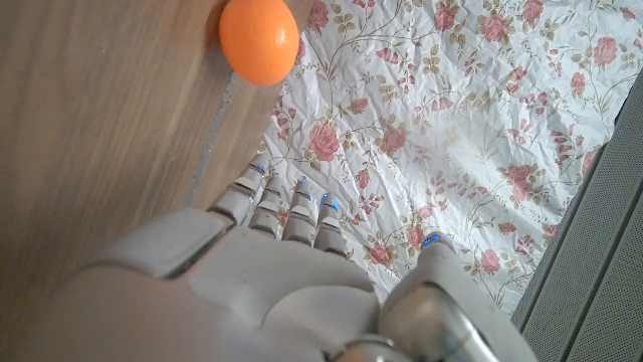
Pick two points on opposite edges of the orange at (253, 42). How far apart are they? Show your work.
True span ≈ 6.9 cm
Edge pixels: (221, 42), (297, 42)
Apparent span = 297 − 221 = 76 px
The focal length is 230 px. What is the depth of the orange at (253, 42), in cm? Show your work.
Depth = focal length × true span / apparent span = 230 × 6.9 / 76 = 20.9 cm
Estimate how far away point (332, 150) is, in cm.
54.9
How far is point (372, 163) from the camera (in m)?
0.56
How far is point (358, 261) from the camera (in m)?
0.59
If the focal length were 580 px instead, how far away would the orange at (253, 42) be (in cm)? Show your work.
Depth = focal length × true span / apparent span = 580 × 6.9 / 76 = 52.7 cm
